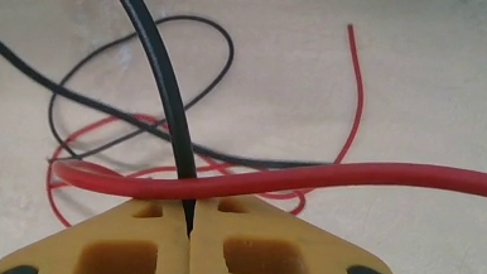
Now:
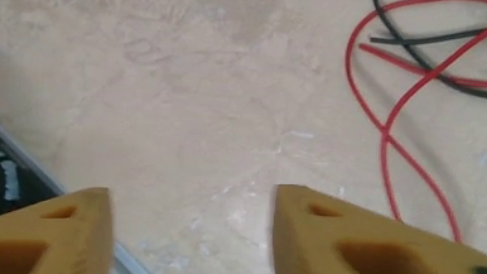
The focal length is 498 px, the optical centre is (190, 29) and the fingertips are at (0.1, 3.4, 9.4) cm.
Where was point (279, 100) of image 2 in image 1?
[0, 244]
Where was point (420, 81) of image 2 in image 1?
[105, 189]
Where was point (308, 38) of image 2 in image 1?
[14, 181]
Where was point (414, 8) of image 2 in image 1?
[87, 134]
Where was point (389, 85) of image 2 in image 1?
[85, 200]
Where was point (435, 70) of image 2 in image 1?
[109, 178]
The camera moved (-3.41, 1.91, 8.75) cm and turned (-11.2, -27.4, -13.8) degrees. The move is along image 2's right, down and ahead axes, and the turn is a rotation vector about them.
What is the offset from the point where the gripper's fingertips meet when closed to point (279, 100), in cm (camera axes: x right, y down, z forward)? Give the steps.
Match in image 1: (0, 244)
Lens distortion: small
Without the rotation = (0, 244) rotated by (11.2, 27.4, 13.8) degrees = (220, 107)
Parallax in x = 220 − 279 = -59 px
Pixels from centre = 220 − 190 = 30 px
Depth = (focal length × move right − pixels from centre × move ahead) / parallax = (498 × (-3.41) − 30 × 8.75) / (-59) = (-1698.18 − 262.5) / (-59) = -1960.68 / (-59) = 33.2 cm
Right of the camera = (x − centre x) × depth / focal length = (279 − 190) × 33.2 / 498 = 5.9 cm
Down from the camera = (y − centre y) × depth / focal length = (100 − 29) × 33.2 / 498 = 4.7 cm
From the fingertips = (right, down, depth) − fingertips = (5.9, 4.7, 33.2) − (0.1, 3.4, 9.4) = (5.8, 1.3, 23.8) cm
Would closing now pinch that exact spot? no
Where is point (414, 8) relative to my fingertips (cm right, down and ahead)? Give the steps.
Match in image 1: (87, 134)
Lens distortion: small
Without the rotation = (87, 134) rotated by (11.2, 27.4, 13.8) degrees = (318, 37)
Parallax in x = 318 − 414 = -96 px
Pixels from centre = 318 − 190 = 128 px
Depth = (focal length × move right − pixels from centre × move ahead) / parallax = (498 × (-3.41) − 128 × 8.75) / (-96) = (-1698.18 − 1120) / (-96) = -2818.18 / (-96) = 29.4 cm
Right of the camera = (x − centre x) × depth / focal length = (414 − 190) × 29.4 / 498 = 13.2 cm
Down from the camera = (y − centre y) × depth / focal length = (8 − 29) × 29.4 / 498 = -1.2 cm
From the fingertips = (right, down, depth) − fingertips = (13.2, -1.2, 29.4) − (0.1, 3.4, 9.4) = (13.1, -4.6, 20.0) cm
Would closing now pinch that exact spot? no
